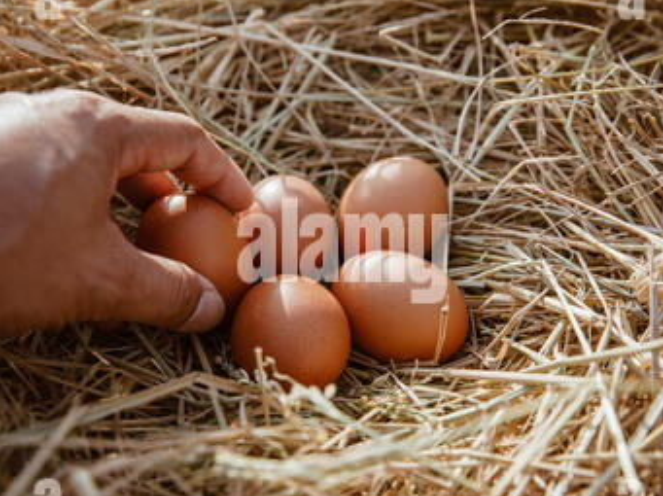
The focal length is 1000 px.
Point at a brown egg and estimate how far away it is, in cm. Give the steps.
Position in the image: (401, 306)
Edges: (341, 273), (463, 341)
Span in the image = sqrt((463 - 341)**2 + (341 - 273)**2) = 140 px
Real span ~ 5.5 cm
Distance from the camera = focal length * real span / span in the image = 1000 * 5.5 / 140 = 39.3 cm
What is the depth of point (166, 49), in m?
0.462
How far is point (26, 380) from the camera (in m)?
0.359
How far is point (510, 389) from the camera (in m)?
0.369
